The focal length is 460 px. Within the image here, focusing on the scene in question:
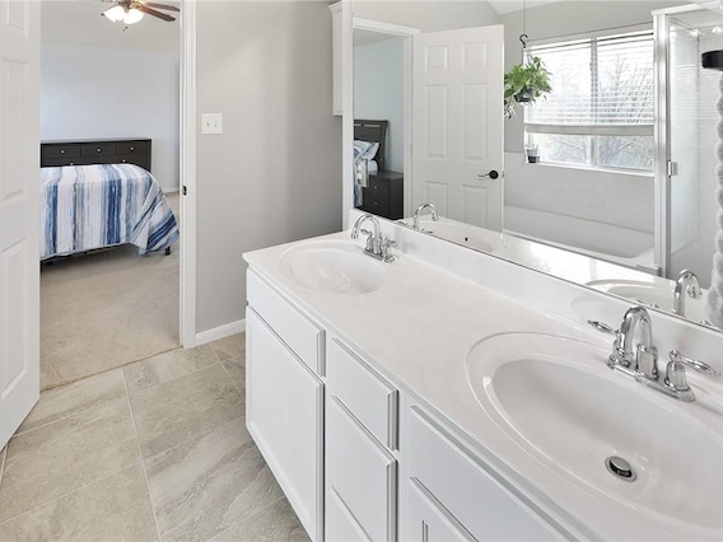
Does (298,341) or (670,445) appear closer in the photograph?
(670,445)

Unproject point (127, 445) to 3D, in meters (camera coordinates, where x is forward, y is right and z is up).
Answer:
(1.86, -0.96, -0.72)

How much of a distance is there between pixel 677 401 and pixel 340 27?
8.92ft

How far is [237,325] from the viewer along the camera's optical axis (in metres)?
2.91

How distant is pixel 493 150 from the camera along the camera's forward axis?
1.42 metres

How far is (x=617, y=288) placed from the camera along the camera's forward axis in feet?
3.60

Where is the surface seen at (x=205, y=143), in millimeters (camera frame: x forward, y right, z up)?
(2544, -870, 712)

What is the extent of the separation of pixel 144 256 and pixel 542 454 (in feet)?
14.7

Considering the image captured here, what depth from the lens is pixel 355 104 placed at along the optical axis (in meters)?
2.12

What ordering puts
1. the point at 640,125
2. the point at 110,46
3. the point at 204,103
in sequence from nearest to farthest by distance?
the point at 640,125 < the point at 204,103 < the point at 110,46

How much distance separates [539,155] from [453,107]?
0.43 m

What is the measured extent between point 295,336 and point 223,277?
158cm

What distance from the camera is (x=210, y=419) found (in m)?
2.05

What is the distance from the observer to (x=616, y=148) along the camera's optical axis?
108 centimetres

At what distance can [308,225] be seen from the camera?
3096 mm

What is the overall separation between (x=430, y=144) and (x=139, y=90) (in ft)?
25.0

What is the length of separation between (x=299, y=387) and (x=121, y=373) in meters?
1.54

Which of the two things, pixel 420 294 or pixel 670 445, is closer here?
pixel 670 445

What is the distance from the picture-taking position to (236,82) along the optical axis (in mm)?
2610

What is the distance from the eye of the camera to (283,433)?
59.1 inches

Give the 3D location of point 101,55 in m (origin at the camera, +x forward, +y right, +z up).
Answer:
(7.23, -4.16, 3.44)

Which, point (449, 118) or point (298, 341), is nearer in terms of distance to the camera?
point (298, 341)

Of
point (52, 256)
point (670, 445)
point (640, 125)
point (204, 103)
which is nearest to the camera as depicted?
point (670, 445)
